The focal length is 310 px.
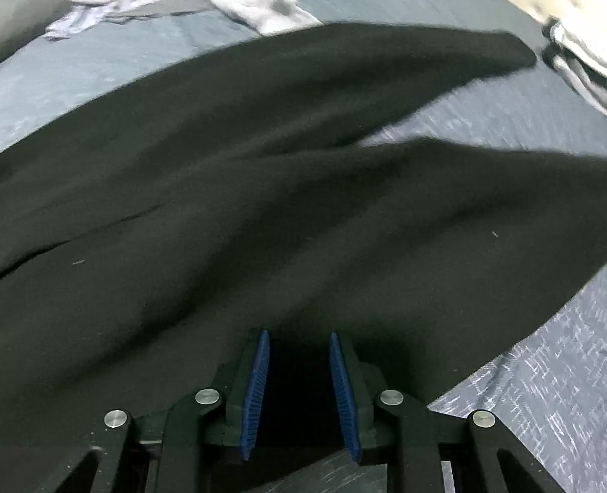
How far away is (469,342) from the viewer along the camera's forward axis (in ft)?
0.51

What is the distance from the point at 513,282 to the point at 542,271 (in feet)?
0.12

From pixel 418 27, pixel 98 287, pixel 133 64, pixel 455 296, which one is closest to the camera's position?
pixel 98 287

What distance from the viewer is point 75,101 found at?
249 mm

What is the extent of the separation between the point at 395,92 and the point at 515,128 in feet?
0.56

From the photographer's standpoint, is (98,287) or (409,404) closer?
(409,404)

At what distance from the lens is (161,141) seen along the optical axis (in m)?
0.18

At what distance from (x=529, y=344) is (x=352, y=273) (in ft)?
0.47

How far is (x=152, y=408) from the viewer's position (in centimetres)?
12.5

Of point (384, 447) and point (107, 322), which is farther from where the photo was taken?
point (107, 322)

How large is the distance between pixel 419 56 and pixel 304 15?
0.529 feet

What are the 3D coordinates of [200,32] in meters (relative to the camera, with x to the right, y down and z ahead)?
(-0.137, -0.291, 0.330)

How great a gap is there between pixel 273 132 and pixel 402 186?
93 mm

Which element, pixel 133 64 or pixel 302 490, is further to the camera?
pixel 133 64

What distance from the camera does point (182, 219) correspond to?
0.509 ft

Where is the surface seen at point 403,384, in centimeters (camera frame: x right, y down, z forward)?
(5.3, 7.3, 14.6)

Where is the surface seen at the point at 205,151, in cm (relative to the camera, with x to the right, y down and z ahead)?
(-6.3, -6.1, 18.6)

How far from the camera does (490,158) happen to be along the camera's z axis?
0.684 ft

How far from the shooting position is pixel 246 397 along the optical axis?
0.08 meters

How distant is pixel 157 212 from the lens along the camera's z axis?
0.528ft

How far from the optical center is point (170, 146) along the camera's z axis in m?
0.18

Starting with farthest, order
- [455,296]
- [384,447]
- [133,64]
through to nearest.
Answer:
1. [133,64]
2. [455,296]
3. [384,447]

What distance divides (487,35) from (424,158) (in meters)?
0.44
